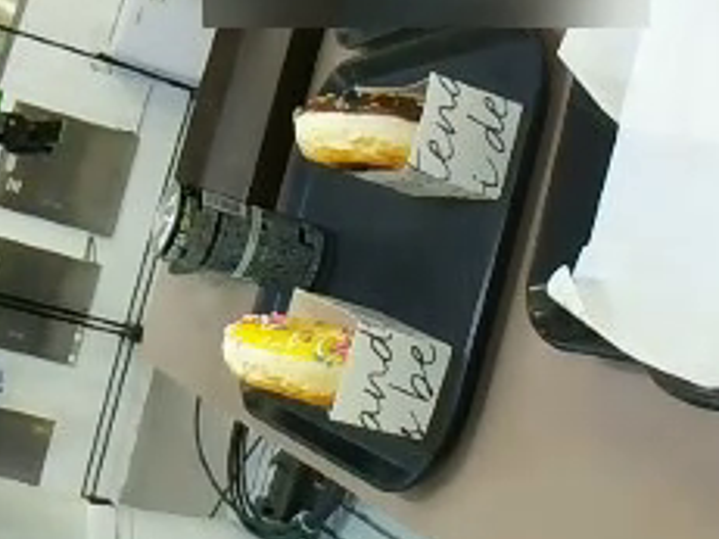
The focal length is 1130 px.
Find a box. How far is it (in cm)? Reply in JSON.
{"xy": [393, 378], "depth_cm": 56.9}
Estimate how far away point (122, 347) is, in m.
4.03
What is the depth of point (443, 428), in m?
0.55
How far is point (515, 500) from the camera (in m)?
0.50
